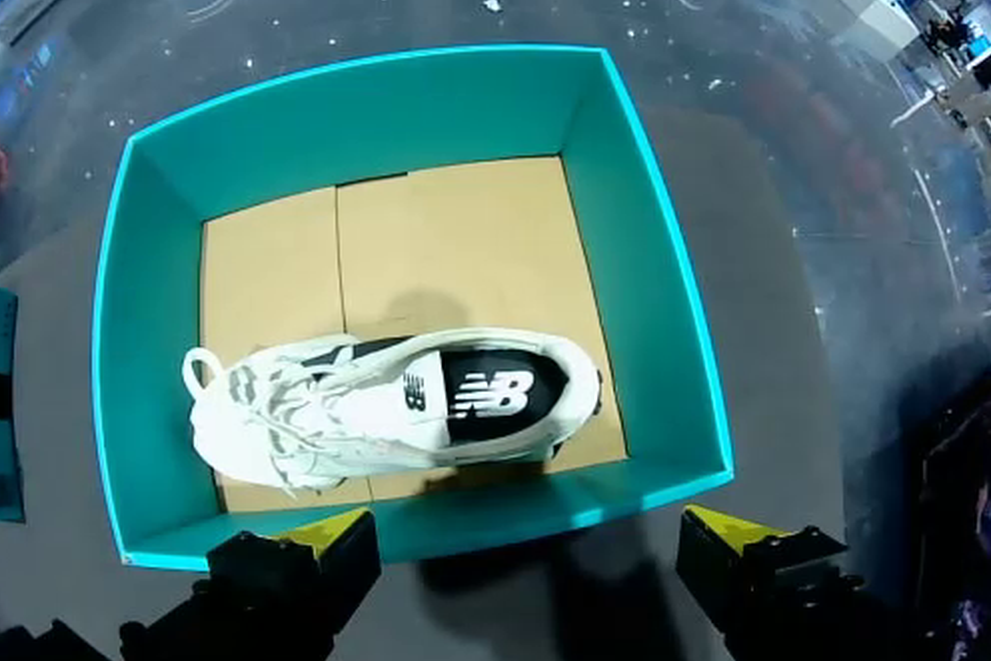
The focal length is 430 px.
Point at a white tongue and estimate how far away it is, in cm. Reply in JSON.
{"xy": [406, 408], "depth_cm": 22.1}
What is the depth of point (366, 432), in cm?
22.6
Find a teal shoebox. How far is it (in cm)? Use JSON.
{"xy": [366, 118], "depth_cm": 26.3}
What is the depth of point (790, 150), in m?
1.461
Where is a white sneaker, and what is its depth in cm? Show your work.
Position in the image: (322, 412)
Edge pixels: (387, 341), (399, 470)
Apparent span = sqrt((399 - 387)^2 + (470 - 341)^2) = 130 px
True span: about 7.3 cm
Distance = focal length * true span / apparent span = 430 * 7.3 / 130 = 24.1 cm
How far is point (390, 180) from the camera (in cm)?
34.0
